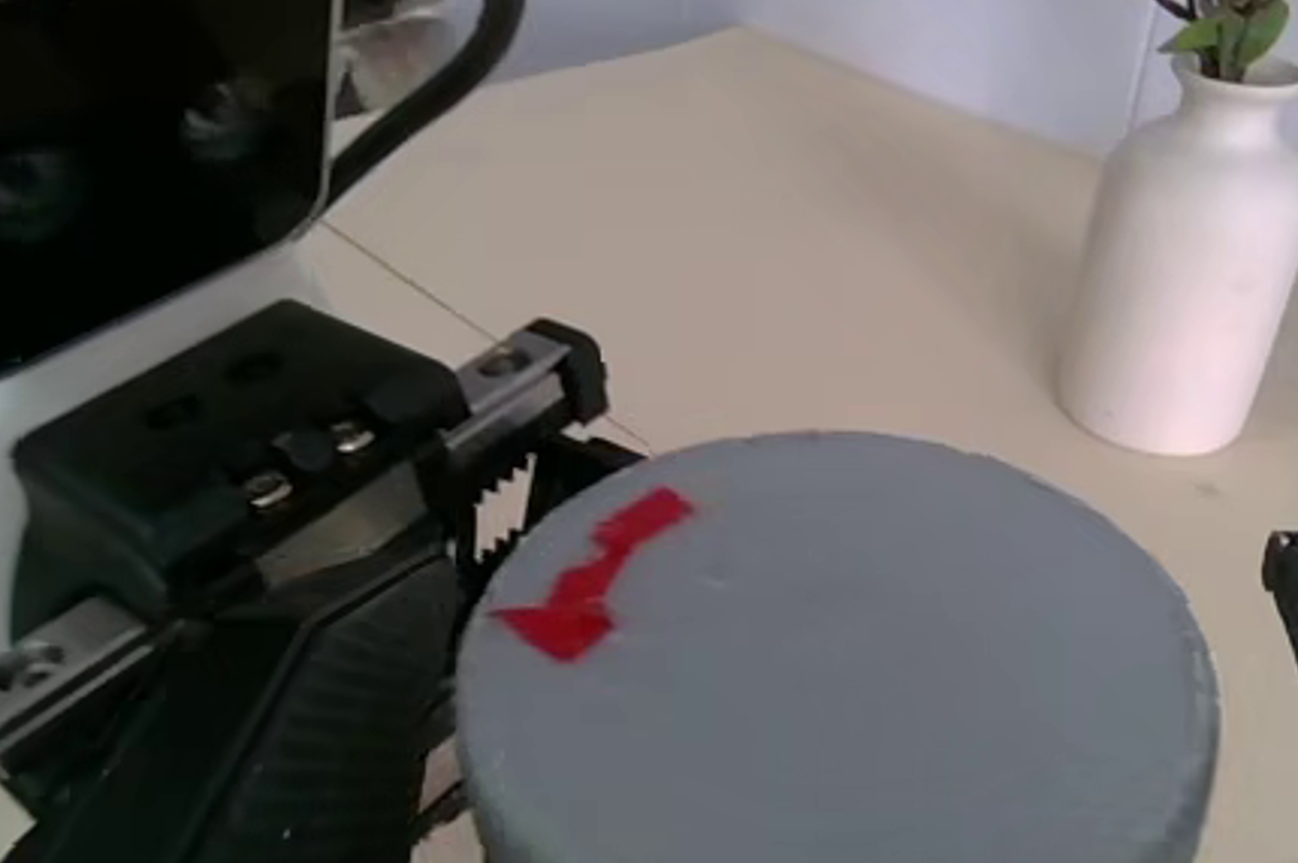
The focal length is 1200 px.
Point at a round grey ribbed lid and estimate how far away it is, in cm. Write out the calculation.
Pixel: (864, 792)
Opposite edges: (463, 748), (1214, 748)
Size in pixels = 1214 - 463 = 751 px
Physical size ≈ 4.5 cm
Distance = focal length × physical size / size in pixels = 1200 × 4.5 / 751 = 7.2 cm
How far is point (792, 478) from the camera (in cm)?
8.9
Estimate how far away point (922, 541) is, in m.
0.08
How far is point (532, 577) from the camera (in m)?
0.08
